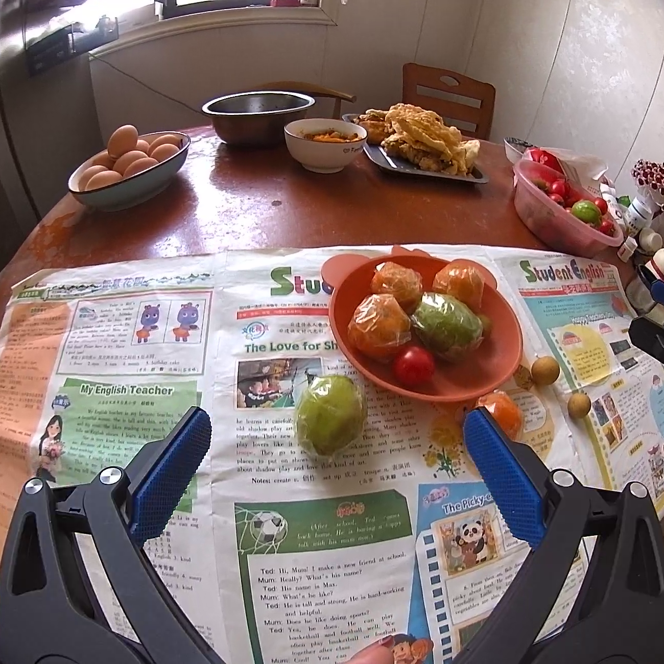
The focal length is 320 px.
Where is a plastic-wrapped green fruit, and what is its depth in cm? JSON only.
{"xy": [331, 411], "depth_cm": 16.4}
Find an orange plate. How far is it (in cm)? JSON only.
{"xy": [488, 367], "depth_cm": 22.9}
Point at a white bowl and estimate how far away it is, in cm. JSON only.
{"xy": [320, 158], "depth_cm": 36.4}
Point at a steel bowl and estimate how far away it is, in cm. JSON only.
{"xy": [243, 118], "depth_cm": 37.3}
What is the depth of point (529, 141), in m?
0.843
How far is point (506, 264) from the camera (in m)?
0.318
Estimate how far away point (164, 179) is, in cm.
32.4
